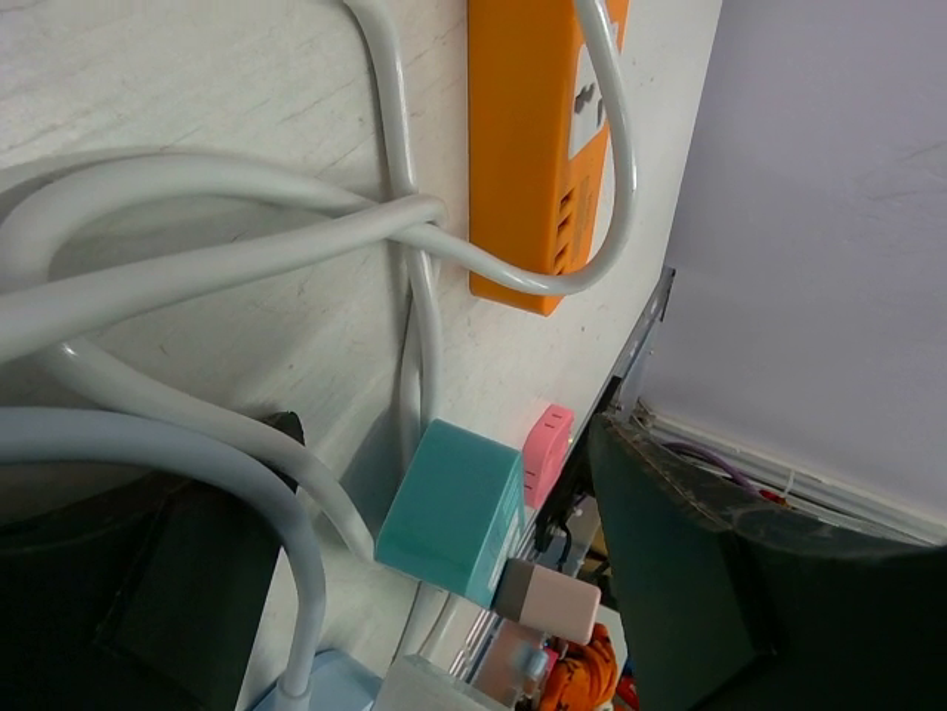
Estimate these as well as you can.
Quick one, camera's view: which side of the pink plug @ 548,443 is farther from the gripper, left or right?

right

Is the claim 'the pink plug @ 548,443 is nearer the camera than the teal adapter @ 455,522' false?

yes

